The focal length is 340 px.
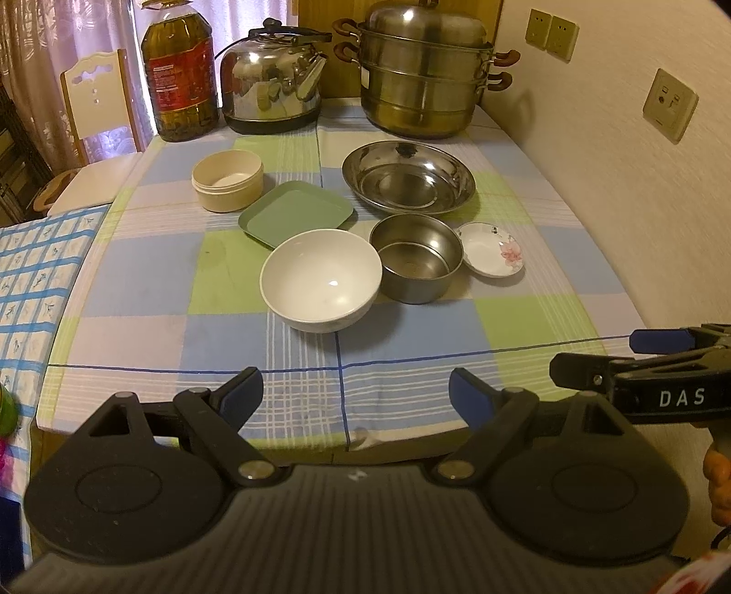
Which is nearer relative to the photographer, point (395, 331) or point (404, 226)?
point (395, 331)

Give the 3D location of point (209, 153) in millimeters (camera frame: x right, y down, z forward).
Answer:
(-301, -275, 608)

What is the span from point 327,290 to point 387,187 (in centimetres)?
24.8

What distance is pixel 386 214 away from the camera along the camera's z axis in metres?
0.51

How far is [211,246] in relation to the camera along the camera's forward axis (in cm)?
45.1

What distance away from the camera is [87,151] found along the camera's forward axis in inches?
48.72

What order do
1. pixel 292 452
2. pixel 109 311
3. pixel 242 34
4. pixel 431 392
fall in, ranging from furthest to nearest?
pixel 242 34 → pixel 109 311 → pixel 431 392 → pixel 292 452

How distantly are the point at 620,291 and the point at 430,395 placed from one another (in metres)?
0.38

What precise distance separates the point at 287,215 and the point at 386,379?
287mm

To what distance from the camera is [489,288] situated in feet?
1.39

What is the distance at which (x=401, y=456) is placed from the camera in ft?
1.04

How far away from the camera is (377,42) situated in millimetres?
530

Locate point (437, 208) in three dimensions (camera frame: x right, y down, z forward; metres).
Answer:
(0.125, -0.124, 0.509)

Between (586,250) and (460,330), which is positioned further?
(586,250)

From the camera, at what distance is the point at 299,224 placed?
483 mm

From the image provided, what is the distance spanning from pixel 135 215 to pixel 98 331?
0.759 feet

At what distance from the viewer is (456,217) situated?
511 millimetres

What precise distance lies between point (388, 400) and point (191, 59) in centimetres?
70.1

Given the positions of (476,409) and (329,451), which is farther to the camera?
(329,451)

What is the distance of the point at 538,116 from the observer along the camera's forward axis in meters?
0.61

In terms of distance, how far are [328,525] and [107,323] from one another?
1.469ft

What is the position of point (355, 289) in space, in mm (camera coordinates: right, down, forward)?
(-2, 2, 369)

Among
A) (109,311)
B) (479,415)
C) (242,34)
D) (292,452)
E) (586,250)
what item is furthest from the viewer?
(242,34)
